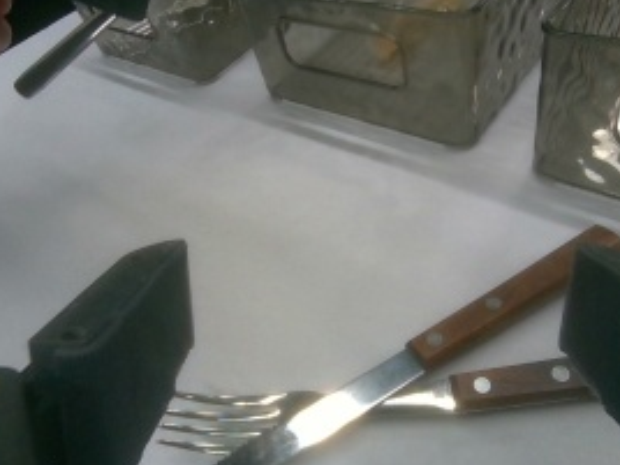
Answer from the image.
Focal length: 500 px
Question: What's the range from the camera to the wooden-handled fork at (304,403)?
(a) 16 inches (b) 7 inches (c) 2 inches (d) 4 inches
Answer: (b) 7 inches

Question: Please compute the straight-line distance between the wooden-handled fork at (304,403) and the wooden-handled knife at (443,338).
Answer: 2 inches

Question: what is distance of the wooden-handled knife at (443,338) to the camera
(a) 7 inches (b) 3 inches
Answer: (a) 7 inches

Question: Looking at this photo, what's the depth of point (329,452)?
(a) 4 inches (b) 7 inches
Answer: (b) 7 inches

Question: Looking at this photo, what's the depth of point (98,301)?
(a) 5 inches (b) 2 inches (c) 3 inches
Answer: (c) 3 inches

